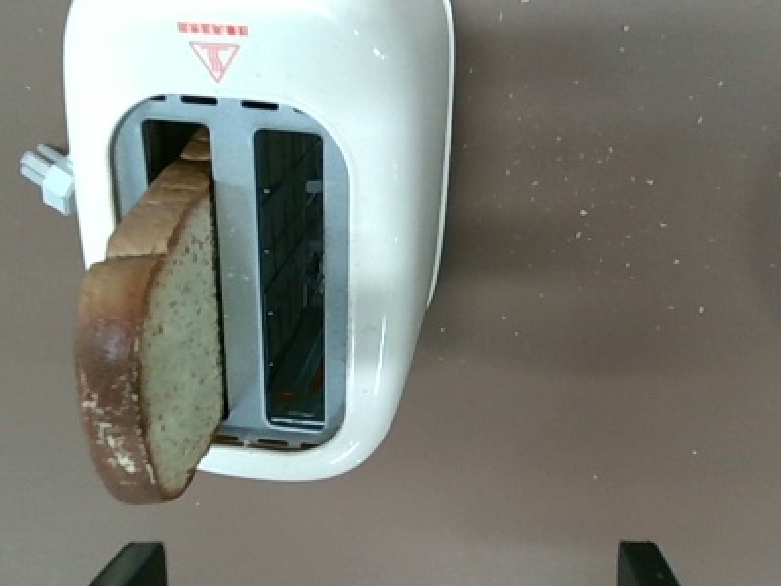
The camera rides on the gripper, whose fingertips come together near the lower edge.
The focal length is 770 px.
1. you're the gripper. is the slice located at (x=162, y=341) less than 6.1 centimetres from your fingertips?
No
